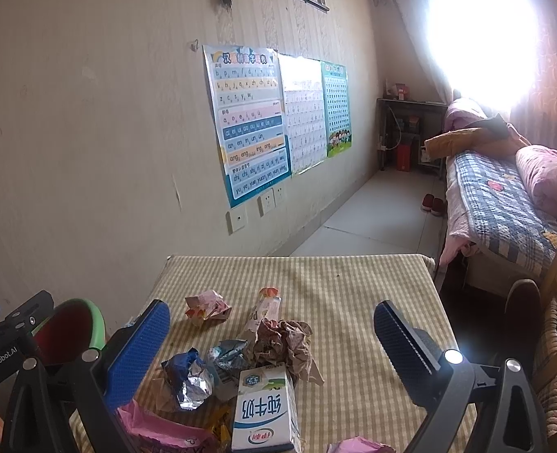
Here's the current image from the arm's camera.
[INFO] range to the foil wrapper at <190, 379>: 22.7cm.
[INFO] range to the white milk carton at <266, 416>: 17.5cm.
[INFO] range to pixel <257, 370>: 23.9cm.
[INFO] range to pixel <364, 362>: 28.8cm.
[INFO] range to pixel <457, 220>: 55.4cm.
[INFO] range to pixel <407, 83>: 210.7cm.
